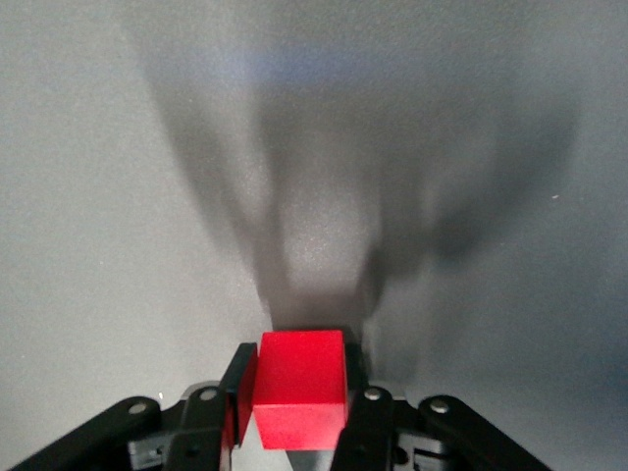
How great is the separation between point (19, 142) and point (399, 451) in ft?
0.55

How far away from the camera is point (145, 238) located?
0.16 metres

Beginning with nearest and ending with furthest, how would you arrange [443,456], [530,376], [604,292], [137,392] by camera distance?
1. [443,456]
2. [604,292]
3. [530,376]
4. [137,392]

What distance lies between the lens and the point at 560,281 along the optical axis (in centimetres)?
15.6

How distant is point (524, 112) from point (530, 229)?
0.05 m

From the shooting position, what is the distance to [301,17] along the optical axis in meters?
0.11

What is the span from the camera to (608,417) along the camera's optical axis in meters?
0.20

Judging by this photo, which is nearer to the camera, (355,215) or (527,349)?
(355,215)

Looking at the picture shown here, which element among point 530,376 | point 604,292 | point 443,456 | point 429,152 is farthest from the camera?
point 530,376

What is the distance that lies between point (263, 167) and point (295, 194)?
0.02 meters

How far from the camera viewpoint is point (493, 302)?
16.3 cm

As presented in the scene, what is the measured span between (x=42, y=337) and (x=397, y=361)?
0.18 metres

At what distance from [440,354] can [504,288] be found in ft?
0.15

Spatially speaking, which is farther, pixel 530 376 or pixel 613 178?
pixel 530 376

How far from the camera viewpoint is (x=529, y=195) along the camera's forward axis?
0.456ft

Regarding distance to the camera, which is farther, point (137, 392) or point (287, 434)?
point (137, 392)

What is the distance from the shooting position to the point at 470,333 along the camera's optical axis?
172 millimetres

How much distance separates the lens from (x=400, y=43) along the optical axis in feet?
0.38

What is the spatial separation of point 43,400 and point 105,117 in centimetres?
17.6

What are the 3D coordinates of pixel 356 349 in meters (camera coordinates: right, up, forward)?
(0.016, -0.045, 0.151)

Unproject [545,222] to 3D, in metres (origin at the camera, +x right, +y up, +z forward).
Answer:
(0.087, 0.006, 0.144)

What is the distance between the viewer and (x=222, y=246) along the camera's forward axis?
157 millimetres

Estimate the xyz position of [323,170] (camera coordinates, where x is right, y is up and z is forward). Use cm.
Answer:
(0.2, 2.4, 13.8)
